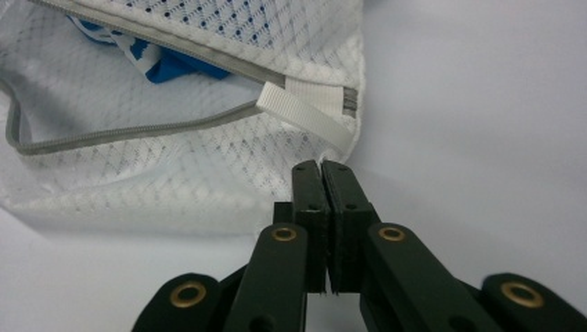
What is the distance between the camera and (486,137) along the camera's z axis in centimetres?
13.0

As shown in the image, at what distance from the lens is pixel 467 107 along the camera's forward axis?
0.140 meters

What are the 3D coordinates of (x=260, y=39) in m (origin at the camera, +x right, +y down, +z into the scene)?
(-0.016, -0.063, 0.149)

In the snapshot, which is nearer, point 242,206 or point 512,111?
point 242,206

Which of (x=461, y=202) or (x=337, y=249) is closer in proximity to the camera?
(x=337, y=249)

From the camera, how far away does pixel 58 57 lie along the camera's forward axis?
19.3cm

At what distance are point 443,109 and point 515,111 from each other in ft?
0.102

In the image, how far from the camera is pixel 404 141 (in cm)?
13.3

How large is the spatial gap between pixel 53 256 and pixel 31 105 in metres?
0.101

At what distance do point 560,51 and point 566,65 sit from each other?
0.011m

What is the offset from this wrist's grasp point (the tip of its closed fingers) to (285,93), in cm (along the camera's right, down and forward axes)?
(-1.2, -3.5, 0.5)

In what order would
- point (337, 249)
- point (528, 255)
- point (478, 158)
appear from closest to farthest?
point (337, 249)
point (528, 255)
point (478, 158)

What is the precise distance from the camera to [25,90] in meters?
0.180

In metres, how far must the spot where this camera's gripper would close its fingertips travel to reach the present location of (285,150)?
0.024

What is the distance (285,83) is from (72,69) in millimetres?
144

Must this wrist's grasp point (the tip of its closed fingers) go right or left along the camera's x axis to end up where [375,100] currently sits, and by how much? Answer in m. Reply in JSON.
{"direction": "right", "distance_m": 0.031}

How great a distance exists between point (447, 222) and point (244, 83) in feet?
0.392

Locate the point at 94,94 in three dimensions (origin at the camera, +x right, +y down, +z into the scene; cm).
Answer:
(-11.7, -4.2, 17.6)

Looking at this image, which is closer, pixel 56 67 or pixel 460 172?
pixel 460 172

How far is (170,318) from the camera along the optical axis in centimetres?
5.1

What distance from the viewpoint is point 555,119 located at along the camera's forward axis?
0.131 metres

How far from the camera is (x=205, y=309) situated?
0.053m

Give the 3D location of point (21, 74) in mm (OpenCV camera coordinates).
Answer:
(-169, -57, 186)

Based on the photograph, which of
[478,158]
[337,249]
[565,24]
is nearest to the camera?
[337,249]

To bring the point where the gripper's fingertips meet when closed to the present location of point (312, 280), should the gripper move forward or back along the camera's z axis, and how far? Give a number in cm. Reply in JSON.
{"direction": "back", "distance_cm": 3.4}

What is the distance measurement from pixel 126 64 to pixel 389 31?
0.524ft

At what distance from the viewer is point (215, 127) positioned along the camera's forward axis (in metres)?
0.141
